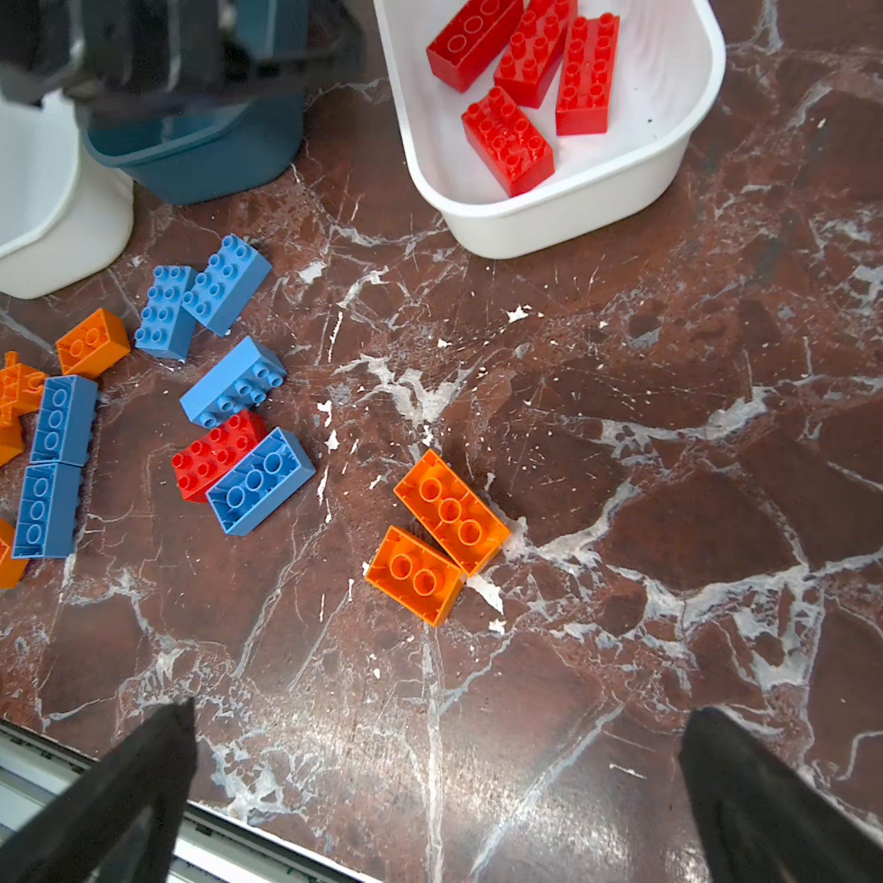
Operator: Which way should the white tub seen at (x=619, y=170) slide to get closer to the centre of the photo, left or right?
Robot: left
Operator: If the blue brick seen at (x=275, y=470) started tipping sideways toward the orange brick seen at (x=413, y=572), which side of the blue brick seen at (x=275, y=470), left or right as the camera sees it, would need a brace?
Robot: right
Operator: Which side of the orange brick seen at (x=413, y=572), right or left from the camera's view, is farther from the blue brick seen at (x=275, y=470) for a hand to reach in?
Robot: right
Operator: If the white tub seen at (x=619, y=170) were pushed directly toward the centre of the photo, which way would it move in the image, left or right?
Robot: left
